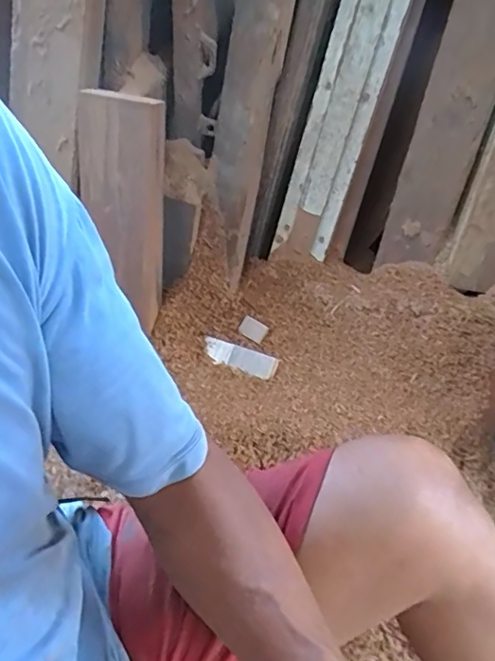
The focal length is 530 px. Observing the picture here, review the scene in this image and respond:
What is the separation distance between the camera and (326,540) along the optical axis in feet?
1.32

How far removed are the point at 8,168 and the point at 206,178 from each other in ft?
2.52

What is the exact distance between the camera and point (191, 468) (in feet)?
1.20

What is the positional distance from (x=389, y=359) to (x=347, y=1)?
577 millimetres

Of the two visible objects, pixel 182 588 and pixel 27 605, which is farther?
pixel 182 588

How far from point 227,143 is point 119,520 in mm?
676

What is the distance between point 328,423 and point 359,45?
0.60 meters

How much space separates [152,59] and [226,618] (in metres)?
0.85

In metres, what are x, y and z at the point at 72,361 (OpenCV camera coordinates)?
(-0.094, 0.017, 0.285)

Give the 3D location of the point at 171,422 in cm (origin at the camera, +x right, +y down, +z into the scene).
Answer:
(-5.0, 6.1, 35.4)

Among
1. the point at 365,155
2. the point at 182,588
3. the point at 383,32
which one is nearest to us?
the point at 182,588

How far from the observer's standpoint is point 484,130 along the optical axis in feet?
2.73

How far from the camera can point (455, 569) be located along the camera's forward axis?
1.346 feet

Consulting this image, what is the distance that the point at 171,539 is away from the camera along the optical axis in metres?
0.37

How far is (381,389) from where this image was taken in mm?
923

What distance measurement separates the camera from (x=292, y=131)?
90.9 cm

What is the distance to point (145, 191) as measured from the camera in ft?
2.62

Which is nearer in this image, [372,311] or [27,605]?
[27,605]

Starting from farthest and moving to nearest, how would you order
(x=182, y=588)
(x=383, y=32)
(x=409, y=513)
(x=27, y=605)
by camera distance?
(x=383, y=32)
(x=409, y=513)
(x=182, y=588)
(x=27, y=605)

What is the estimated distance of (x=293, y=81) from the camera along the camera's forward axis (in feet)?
2.86

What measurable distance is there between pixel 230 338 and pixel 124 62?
48.7 cm

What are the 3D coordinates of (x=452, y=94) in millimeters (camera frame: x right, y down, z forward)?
(329, -378, 845)

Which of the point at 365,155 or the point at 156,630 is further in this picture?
the point at 365,155
